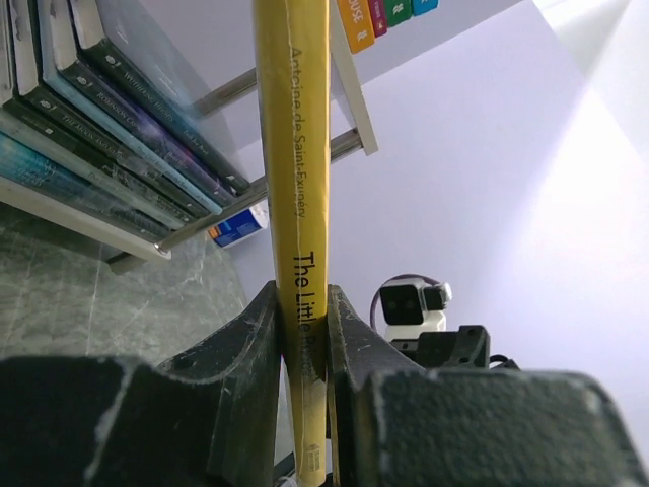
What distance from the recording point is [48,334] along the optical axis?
35.3 cm

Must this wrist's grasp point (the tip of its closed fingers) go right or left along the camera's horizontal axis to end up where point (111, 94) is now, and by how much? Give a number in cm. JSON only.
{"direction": "left", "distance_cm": 14.7}

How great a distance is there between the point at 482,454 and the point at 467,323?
2.747ft

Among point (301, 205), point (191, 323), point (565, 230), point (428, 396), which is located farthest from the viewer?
point (565, 230)

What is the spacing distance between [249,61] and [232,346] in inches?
32.08

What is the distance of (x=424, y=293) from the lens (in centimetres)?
38.1

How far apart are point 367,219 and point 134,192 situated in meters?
0.581

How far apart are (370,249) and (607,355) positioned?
1.634ft

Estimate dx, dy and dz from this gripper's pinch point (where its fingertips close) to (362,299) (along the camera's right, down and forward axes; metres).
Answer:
(0.090, 0.097, 0.698)

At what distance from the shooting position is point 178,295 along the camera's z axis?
1.958ft

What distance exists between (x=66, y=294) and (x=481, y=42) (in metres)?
0.984

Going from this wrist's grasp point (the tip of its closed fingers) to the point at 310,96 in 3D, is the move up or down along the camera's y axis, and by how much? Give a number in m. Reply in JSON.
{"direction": "up", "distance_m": 0.048}

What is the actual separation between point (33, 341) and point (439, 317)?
363 millimetres

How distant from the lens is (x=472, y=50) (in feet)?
3.050

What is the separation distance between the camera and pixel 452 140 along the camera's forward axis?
0.890m

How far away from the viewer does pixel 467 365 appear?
0.291 m

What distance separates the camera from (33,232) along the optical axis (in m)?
0.391

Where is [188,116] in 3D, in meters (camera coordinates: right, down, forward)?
(-0.116, -0.112, 0.340)

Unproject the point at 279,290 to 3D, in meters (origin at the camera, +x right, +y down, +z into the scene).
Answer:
(-0.012, 0.012, 0.111)

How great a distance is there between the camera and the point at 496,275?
2.667ft

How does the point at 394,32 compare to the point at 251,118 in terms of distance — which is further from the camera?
the point at 251,118

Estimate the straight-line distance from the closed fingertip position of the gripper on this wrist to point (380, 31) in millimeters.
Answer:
257

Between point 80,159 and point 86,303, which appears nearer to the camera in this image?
point 80,159

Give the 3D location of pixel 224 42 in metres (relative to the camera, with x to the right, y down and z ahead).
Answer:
(-0.183, -0.379, 0.732)

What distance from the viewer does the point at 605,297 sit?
769 mm

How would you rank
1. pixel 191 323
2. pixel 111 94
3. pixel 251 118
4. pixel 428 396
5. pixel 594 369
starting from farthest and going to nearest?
pixel 251 118
pixel 594 369
pixel 191 323
pixel 111 94
pixel 428 396

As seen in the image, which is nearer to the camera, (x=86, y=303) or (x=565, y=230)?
(x=86, y=303)
